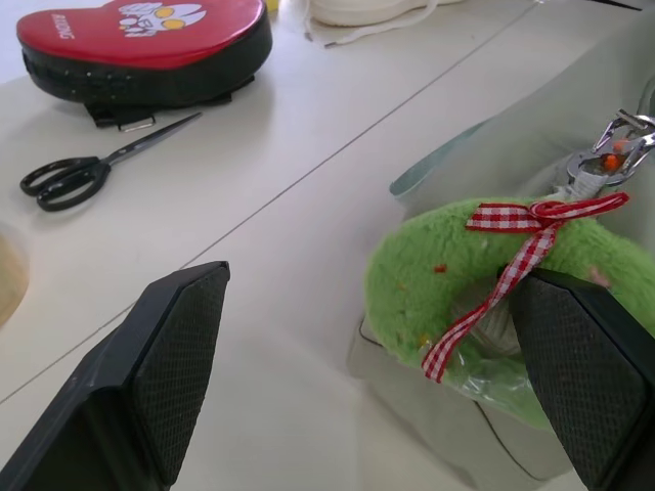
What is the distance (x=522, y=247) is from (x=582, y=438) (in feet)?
0.127

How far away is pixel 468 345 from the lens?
104 mm

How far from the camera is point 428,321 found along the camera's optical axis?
0.102m

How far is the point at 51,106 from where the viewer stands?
426 mm

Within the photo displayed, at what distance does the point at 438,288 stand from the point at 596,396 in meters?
0.040

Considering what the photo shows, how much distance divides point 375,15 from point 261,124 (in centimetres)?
25.8

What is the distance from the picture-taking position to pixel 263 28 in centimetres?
40.9

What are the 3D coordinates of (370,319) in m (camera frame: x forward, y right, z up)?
(0.110, 0.012, -0.020)

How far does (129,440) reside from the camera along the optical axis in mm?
60

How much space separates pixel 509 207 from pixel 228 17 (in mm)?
406

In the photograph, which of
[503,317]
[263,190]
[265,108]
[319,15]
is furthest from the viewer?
[319,15]

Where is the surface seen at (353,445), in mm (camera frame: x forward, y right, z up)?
(203, 13, -101)

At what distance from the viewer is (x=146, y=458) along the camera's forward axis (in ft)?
0.207

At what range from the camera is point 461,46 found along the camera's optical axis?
50.5cm

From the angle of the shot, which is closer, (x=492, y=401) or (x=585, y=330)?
(x=585, y=330)

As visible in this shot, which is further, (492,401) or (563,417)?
(492,401)

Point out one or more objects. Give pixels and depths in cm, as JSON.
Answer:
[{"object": "keychain", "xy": [450, 266], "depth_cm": 9.5}]

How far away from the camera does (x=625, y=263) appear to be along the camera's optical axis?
8.2cm
